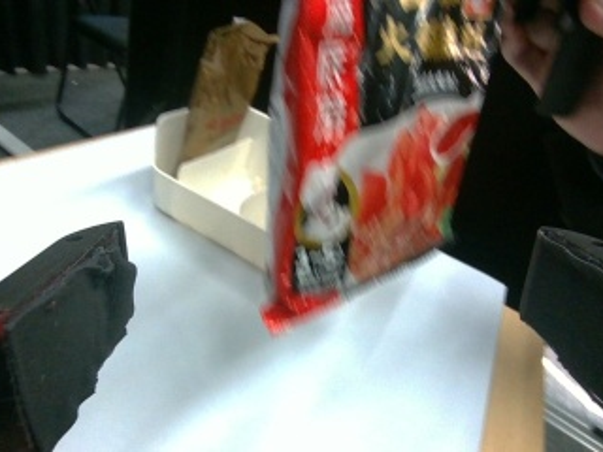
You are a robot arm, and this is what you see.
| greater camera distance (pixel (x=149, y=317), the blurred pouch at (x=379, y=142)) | pixel (x=149, y=317) |
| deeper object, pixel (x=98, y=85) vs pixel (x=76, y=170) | pixel (x=98, y=85) |
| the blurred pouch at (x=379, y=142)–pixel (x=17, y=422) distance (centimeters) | 18.0 |
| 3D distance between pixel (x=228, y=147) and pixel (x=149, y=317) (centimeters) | 20.5 |
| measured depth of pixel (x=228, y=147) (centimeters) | 43.9 |
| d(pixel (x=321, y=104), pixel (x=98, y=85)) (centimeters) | 238.7 |
